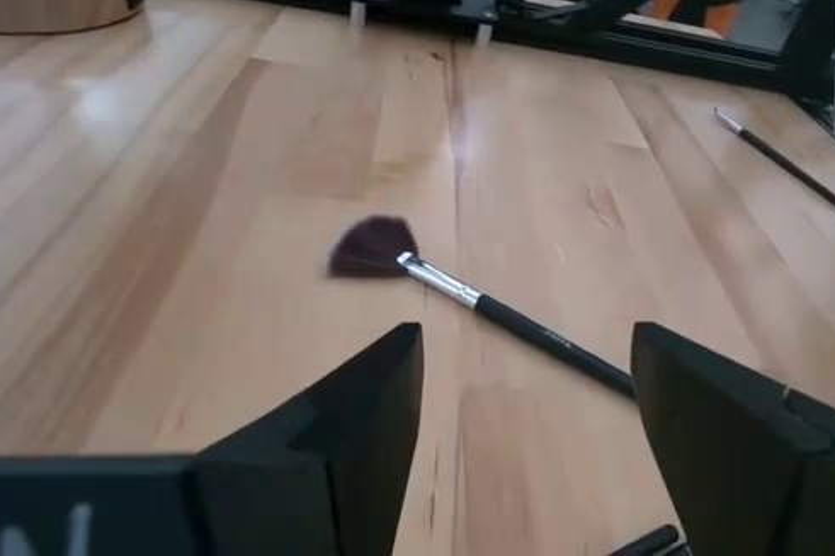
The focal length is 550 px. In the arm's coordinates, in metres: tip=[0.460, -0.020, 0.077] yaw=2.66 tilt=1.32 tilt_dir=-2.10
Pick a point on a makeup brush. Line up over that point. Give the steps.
Makeup brush: at (376, 252)
Spot straight below the gripper: (465, 551)
Offset right in the picture ≈ -0.044 m
Offset up in the picture ≈ 0.120 m
Picture right, in the arm's axes = (cos(yaw), sin(yaw)) = (cos(2.66), sin(2.66)) = (-0.886, 0.463)
Picture up, in the arm's axes = (-sin(yaw), cos(yaw)) = (-0.463, -0.886)
Move = offset right × picture right + offset up × picture up = -0.044 × (-0.886, 0.463) + 0.120 × (-0.463, -0.886) = (-0.017, -0.127) m
Target = tip + move = (0.460, -0.020) + (-0.017, -0.127) = (0.443, -0.147) m
Distance to move = √((-0.017)² + (-0.127)²) = 0.128 m
Already lined up (within 0.02 m)? 0.128 ≥ 0.02, so no
